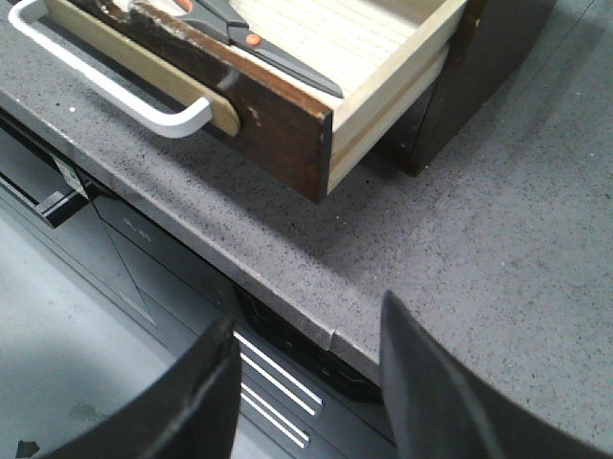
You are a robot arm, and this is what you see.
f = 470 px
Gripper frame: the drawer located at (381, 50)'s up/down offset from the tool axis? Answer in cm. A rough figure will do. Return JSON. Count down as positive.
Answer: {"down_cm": -6}
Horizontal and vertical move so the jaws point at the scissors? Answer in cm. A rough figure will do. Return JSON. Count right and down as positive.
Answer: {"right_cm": -7, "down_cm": -9}
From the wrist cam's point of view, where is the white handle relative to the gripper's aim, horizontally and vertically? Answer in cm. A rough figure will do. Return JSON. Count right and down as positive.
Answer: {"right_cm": -7, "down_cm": -3}
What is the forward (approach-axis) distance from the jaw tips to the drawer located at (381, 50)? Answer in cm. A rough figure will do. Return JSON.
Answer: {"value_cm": 27}
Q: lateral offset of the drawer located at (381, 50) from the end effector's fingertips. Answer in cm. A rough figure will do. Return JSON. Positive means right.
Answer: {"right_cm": 5}
